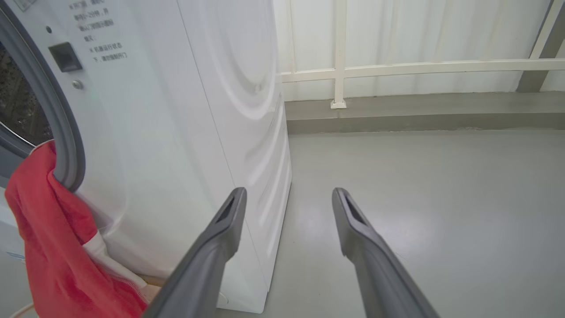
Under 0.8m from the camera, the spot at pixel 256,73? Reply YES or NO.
YES
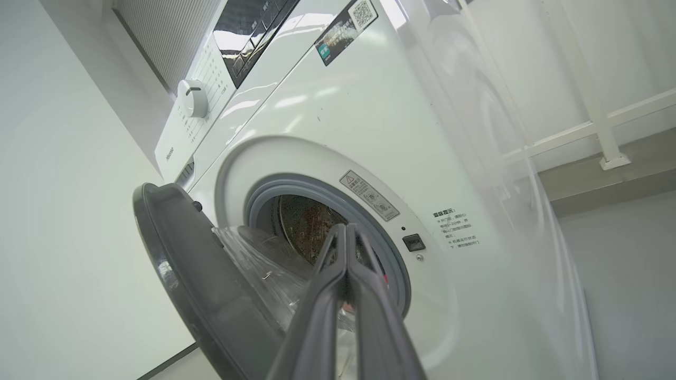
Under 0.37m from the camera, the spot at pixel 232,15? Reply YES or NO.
YES
